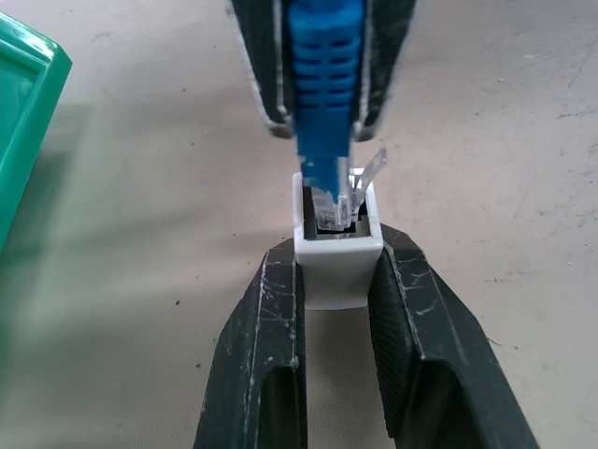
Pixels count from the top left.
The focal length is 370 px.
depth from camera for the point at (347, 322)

9.6 cm

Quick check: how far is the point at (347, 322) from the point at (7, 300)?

10.9 cm

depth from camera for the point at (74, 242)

12.6 cm

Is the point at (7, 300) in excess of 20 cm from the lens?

Nope

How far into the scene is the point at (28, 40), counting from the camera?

12.5 cm

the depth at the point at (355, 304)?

9.6 cm

